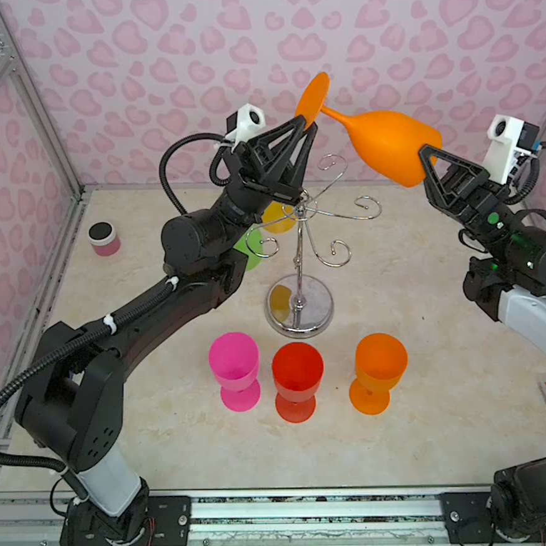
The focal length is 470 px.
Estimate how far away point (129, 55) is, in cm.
98.7
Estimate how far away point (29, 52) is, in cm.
97.4
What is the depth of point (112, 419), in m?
0.477
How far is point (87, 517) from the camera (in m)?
0.746
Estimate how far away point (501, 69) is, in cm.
102.0
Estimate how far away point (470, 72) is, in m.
1.021
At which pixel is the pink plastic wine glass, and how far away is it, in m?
(234, 359), 0.793 m
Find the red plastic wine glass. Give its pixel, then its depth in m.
(297, 371), 0.785 m
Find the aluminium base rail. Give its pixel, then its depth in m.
(409, 530), 0.741 m
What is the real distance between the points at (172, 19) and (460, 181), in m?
0.666
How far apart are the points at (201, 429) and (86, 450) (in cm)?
41.7
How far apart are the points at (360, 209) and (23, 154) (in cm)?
76.9
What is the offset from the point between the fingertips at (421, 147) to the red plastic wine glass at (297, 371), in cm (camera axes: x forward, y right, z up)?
22.2, -13.9, -33.8
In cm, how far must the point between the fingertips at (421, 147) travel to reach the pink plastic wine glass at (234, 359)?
46.4
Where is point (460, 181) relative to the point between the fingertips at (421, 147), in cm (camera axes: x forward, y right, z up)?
0.8, 5.0, -4.0
